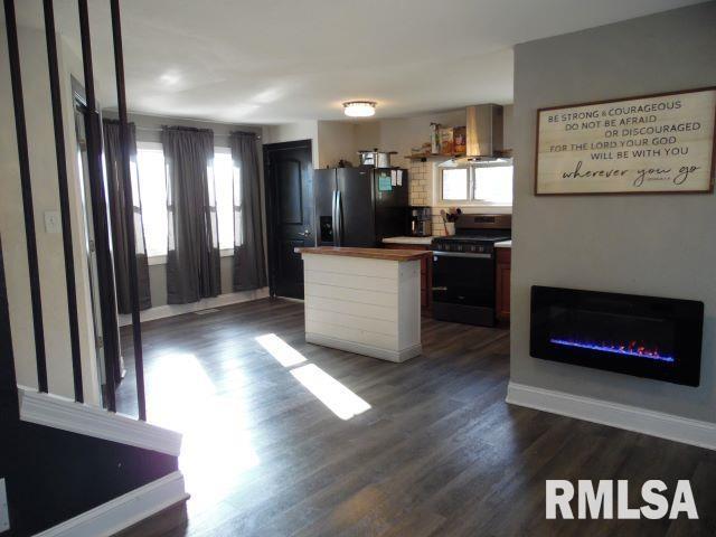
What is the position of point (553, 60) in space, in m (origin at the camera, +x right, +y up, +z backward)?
(1.15, 1.22, -3.06)

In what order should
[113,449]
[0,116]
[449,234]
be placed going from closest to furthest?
[113,449], [0,116], [449,234]

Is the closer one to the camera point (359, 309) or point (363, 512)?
point (363, 512)

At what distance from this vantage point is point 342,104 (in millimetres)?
5320

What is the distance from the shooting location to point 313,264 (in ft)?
15.8

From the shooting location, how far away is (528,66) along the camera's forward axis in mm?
3148

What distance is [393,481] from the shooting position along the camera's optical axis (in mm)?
2508

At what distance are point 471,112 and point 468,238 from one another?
133 centimetres

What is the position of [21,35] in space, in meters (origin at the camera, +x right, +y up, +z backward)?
(-1.77, 1.23, -2.74)

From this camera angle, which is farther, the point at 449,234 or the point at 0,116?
the point at 449,234

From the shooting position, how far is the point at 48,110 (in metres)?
2.83

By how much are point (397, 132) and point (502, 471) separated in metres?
5.00

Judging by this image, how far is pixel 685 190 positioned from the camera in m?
2.72

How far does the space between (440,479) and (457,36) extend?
245 centimetres

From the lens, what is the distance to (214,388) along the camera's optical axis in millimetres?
3807

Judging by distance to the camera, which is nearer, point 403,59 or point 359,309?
point 403,59

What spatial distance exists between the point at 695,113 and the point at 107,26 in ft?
10.2

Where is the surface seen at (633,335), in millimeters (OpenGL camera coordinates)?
(1543, -372, -2914)

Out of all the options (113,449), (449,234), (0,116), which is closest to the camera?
(113,449)

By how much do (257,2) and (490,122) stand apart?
3.49m

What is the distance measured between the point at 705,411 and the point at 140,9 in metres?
3.58

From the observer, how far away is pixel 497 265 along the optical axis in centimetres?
530

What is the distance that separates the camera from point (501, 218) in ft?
19.0
